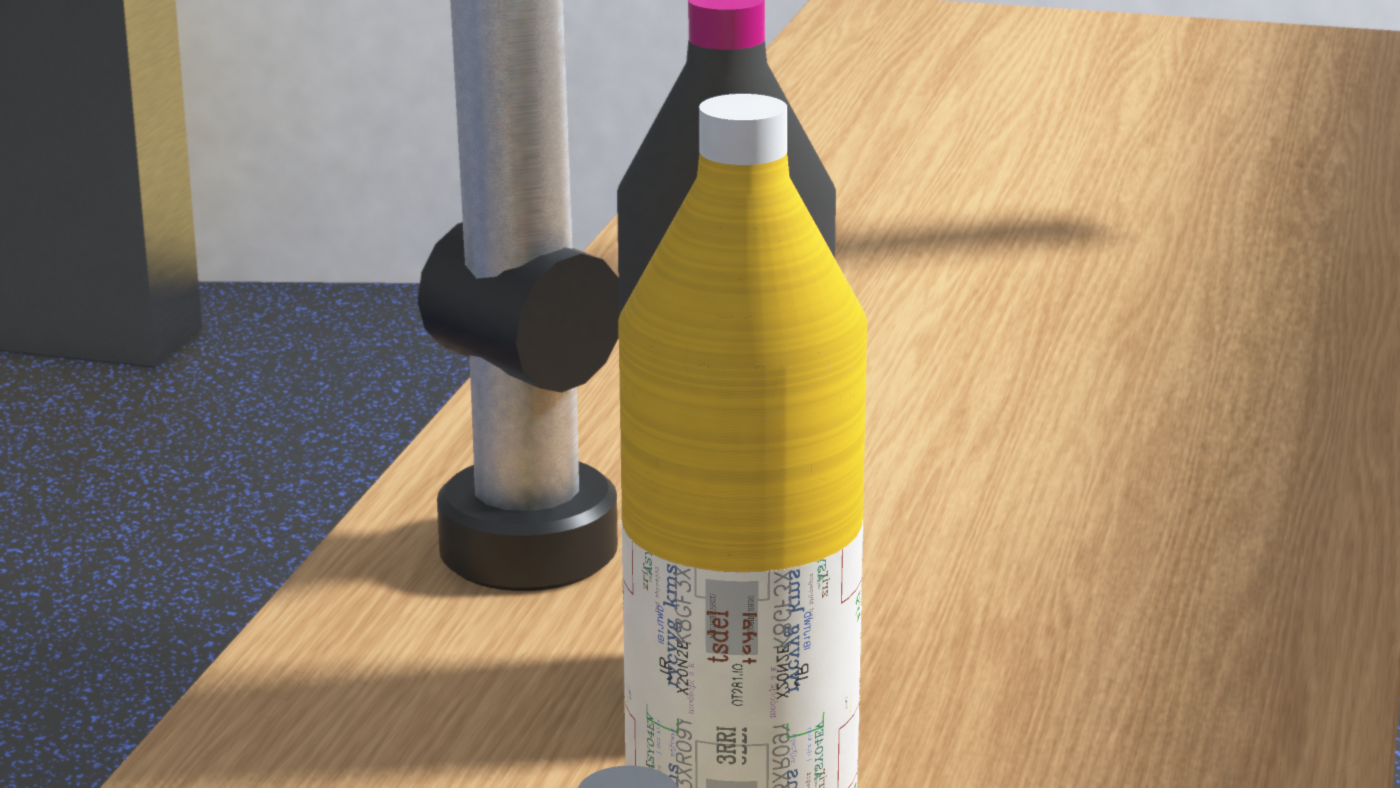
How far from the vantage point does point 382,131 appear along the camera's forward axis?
4167 millimetres

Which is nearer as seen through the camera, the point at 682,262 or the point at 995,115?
the point at 682,262

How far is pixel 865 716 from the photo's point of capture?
117.0cm

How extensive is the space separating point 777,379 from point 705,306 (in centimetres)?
3.5

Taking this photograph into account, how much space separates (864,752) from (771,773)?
16.1 centimetres

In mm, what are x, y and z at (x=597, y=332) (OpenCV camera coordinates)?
(-47, -28, 1253)

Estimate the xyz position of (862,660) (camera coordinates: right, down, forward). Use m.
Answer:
(0.072, 0.119, 1.216)

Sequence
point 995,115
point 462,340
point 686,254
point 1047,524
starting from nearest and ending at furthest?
point 686,254
point 462,340
point 1047,524
point 995,115

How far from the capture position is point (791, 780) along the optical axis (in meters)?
0.99

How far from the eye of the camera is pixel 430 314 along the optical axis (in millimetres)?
1263

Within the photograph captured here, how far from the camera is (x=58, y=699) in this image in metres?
3.06

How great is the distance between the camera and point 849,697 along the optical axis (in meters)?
1.00

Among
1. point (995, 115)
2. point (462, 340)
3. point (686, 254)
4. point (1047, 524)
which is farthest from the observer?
point (995, 115)

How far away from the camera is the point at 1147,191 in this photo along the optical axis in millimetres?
1803

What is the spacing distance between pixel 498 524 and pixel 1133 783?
324 millimetres

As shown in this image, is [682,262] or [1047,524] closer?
[682,262]

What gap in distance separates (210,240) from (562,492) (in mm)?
3057

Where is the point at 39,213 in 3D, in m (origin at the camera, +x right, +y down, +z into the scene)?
(-0.944, -0.258, 3.896)

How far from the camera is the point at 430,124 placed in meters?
4.16

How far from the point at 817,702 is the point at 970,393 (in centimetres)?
53.1

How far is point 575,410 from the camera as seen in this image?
127.9 cm

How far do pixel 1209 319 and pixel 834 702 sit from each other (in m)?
0.67

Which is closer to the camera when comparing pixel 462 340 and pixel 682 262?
pixel 682 262
